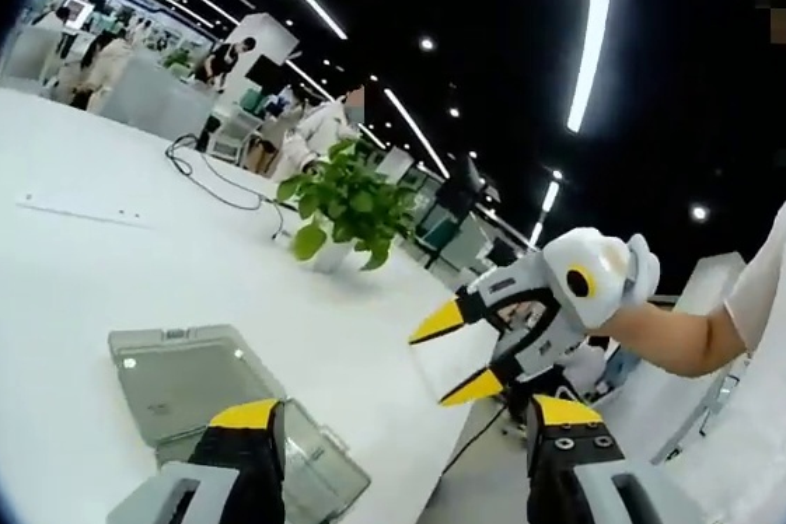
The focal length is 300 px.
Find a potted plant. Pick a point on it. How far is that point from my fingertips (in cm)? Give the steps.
Where the fingertips would meet: at (411, 411), depth ~ 11.6 cm
Potted plant: at (350, 210), depth ~ 64.8 cm
Ahead = object depth - fingertip depth = 64.8 - 11.6 = 53.2 cm
Right of the fingertips ~ -12.1 cm
Down from the fingertips ~ -19.8 cm
Straight-line distance = sqrt(ahead**2 + right**2 + down**2) = sqrt(53.2**2 + (-12.1)**2 + (-19.8)**2) = 58.0 cm
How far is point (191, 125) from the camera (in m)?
0.777
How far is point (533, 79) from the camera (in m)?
2.570
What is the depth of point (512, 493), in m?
0.246
